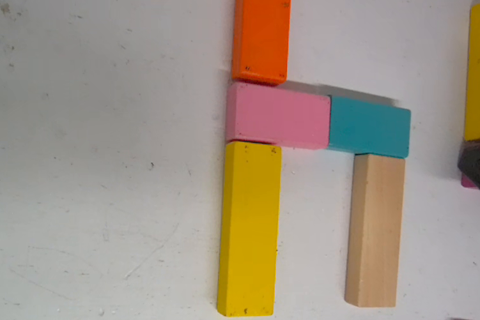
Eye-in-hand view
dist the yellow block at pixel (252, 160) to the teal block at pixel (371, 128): 3 in
